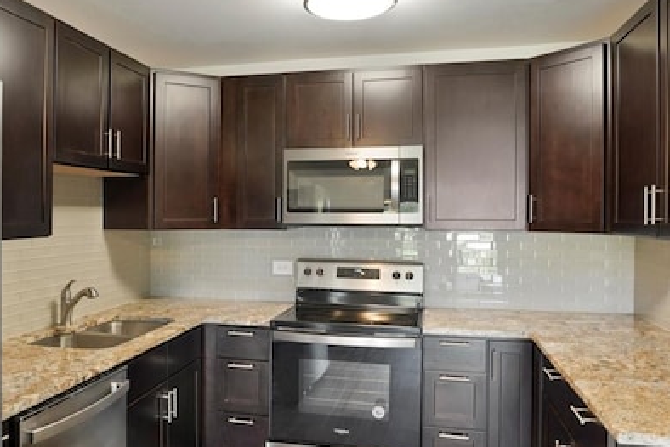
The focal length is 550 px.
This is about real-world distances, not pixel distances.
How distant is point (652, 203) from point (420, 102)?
4.46 ft

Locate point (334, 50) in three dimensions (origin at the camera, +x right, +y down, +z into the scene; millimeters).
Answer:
(-11, -1068, 3381)

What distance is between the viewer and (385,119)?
3.23 meters

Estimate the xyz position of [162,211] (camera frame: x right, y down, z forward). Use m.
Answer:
(-1.02, -0.07, 3.18)

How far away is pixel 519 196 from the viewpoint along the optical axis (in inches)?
124

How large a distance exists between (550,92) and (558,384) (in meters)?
1.51

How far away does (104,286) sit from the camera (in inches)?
128

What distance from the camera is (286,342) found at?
299 centimetres

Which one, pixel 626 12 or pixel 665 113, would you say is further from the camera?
pixel 626 12

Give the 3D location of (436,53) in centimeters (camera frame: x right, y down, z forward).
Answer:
(62, -106, 348)

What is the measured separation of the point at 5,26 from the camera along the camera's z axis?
188 centimetres

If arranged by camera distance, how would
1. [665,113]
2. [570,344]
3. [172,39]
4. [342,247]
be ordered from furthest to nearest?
[342,247]
[172,39]
[570,344]
[665,113]

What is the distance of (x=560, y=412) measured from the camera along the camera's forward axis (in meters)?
2.34

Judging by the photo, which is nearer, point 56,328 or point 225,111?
point 56,328

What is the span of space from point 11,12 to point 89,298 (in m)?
1.58

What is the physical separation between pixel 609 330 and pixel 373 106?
66.2 inches

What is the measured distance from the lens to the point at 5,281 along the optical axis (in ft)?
7.97

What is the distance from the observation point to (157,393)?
2588 mm

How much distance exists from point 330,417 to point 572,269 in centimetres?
165

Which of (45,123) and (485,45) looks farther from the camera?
(485,45)

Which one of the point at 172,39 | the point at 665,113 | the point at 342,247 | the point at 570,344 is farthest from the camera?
the point at 342,247

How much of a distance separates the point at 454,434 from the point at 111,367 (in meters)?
1.76

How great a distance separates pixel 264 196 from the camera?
10.9ft
